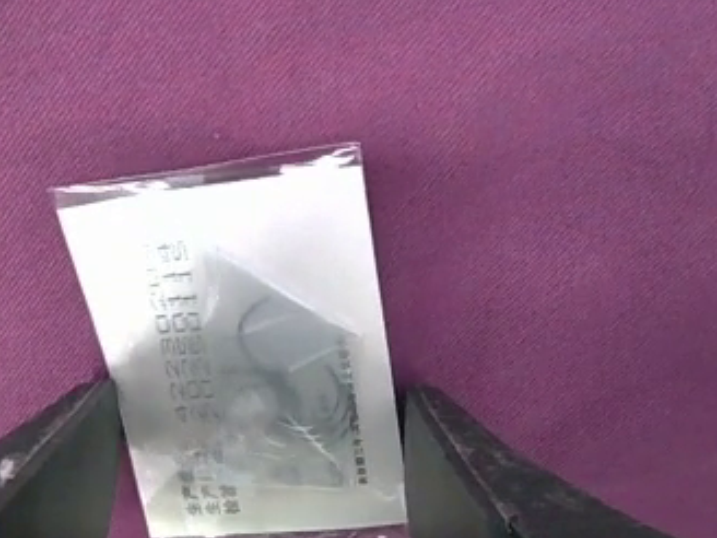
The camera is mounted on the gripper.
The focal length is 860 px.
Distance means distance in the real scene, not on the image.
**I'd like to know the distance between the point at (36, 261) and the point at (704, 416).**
~0.116m

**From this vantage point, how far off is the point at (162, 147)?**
~0.131m

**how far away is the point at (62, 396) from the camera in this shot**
~0.133m

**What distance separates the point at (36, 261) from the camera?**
~0.136m

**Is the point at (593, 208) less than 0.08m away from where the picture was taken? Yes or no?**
No

